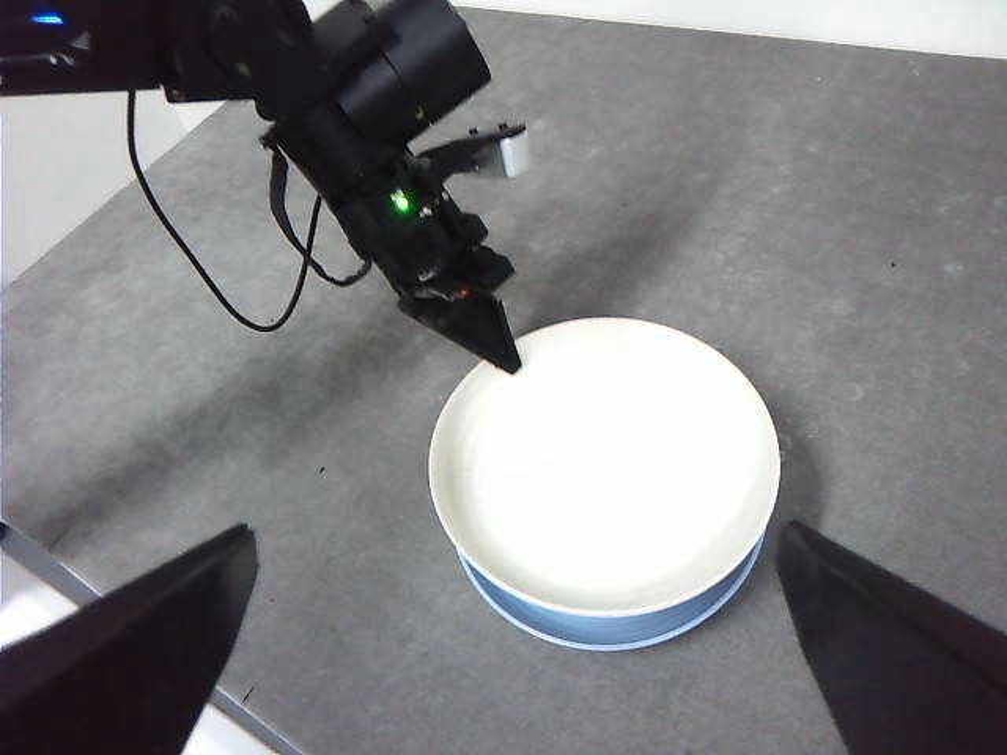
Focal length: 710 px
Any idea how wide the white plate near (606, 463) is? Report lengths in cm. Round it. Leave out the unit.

19

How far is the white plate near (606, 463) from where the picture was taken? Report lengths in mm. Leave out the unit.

433

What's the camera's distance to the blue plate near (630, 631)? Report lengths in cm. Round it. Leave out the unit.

39

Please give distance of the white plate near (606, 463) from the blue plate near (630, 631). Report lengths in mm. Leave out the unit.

97

